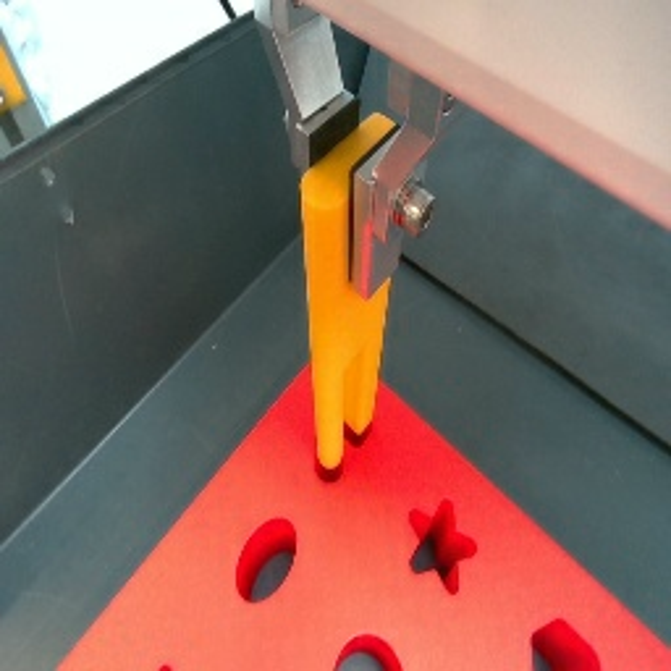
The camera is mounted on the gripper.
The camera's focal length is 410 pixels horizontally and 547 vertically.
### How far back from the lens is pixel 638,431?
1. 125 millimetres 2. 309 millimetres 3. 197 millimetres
2

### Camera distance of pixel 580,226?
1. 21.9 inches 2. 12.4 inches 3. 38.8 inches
2

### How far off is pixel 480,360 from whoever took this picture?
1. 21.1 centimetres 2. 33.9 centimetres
2

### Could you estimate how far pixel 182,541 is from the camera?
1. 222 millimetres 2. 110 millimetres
1

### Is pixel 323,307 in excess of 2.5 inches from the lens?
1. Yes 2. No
1

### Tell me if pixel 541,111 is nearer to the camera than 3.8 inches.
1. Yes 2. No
1

